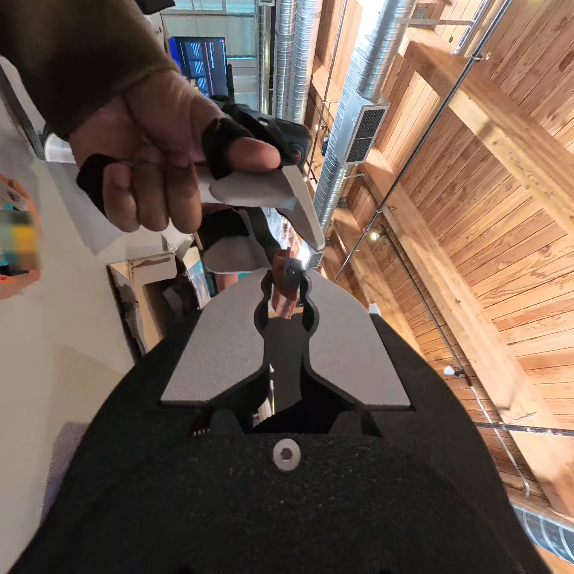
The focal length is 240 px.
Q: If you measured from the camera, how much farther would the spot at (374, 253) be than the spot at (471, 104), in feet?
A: approx. 7.6 feet
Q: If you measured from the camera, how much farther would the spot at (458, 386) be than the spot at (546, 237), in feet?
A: approx. 3.8 feet
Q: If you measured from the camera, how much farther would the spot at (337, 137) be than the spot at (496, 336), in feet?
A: approx. 1.6 feet
